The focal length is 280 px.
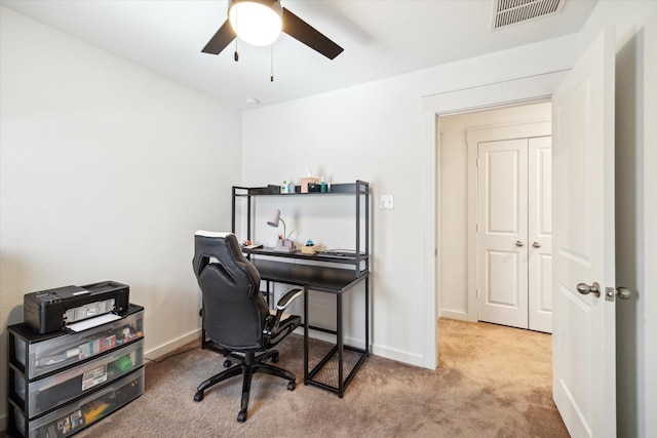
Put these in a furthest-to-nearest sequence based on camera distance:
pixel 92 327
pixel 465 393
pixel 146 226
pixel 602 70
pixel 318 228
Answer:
pixel 318 228 > pixel 146 226 > pixel 465 393 > pixel 92 327 > pixel 602 70

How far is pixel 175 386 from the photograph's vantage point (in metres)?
1.99

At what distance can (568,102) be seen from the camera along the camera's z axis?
1.55 meters

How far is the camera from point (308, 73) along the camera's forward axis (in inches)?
90.2

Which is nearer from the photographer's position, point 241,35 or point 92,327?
point 241,35

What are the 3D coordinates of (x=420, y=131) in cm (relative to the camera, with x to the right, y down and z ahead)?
(74, -70, 225)

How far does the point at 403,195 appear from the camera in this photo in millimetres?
2324

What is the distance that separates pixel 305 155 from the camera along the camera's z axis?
9.16ft

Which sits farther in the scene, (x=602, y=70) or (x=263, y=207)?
(x=263, y=207)

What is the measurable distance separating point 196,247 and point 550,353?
10.1 ft

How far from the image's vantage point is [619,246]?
1300mm

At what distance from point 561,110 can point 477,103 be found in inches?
21.1

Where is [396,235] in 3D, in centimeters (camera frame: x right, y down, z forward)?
(57, 14, 236)

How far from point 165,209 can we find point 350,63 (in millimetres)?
1947

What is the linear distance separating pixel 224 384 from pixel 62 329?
1046 millimetres

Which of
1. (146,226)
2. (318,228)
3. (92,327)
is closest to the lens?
(92,327)

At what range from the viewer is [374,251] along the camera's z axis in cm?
245

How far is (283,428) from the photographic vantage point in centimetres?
162

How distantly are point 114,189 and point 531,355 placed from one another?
12.0ft

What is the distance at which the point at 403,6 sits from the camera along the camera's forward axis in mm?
1550

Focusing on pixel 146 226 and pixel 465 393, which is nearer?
pixel 465 393

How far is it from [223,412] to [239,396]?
16 cm

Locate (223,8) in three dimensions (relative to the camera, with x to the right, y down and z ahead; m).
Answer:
(-0.59, -1.17, 1.56)
